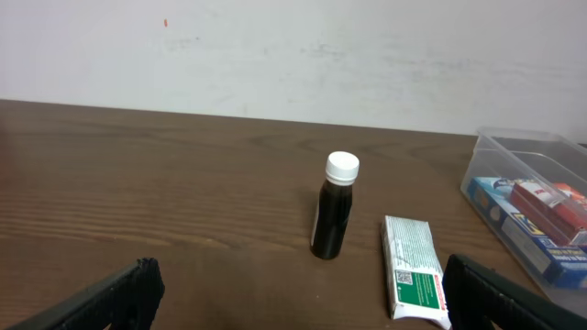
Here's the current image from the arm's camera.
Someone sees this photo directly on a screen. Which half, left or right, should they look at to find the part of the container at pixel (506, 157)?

right

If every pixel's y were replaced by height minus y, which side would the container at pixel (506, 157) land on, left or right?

right

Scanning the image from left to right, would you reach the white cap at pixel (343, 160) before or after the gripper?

after

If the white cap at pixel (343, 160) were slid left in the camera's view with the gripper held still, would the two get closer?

yes

